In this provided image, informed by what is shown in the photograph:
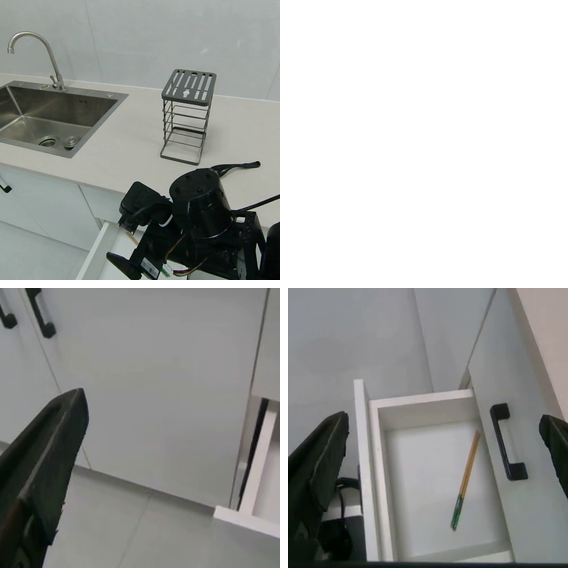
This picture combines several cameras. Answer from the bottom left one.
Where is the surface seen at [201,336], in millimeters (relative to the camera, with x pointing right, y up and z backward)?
(85, 128, -495)

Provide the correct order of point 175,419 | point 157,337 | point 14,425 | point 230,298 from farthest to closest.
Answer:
point 14,425
point 175,419
point 157,337
point 230,298

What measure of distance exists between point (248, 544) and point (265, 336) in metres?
0.273

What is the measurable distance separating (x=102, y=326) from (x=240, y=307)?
21.9 centimetres

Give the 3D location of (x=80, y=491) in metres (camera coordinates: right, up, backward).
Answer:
(-0.163, -0.177, -1.056)

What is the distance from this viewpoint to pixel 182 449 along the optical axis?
0.738m

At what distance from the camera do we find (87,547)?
968mm

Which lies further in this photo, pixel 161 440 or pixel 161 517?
pixel 161 517

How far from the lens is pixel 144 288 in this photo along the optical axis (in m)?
0.472

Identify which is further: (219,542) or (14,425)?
(14,425)

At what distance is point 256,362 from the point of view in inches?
19.47

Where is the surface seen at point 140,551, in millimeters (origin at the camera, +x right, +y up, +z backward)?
(3, -313, -942)

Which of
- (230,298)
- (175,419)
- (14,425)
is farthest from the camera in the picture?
(14,425)

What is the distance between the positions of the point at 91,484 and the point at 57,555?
20.3 centimetres

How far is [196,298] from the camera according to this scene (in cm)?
45.1

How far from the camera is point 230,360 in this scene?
508 millimetres

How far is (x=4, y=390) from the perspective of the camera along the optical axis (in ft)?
2.734

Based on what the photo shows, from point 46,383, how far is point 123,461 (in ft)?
0.842

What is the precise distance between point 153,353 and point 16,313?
9.45 inches

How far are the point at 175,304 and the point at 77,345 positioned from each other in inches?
8.26

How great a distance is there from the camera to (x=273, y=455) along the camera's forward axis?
2.230 ft

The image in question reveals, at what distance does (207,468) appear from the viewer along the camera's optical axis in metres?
0.758
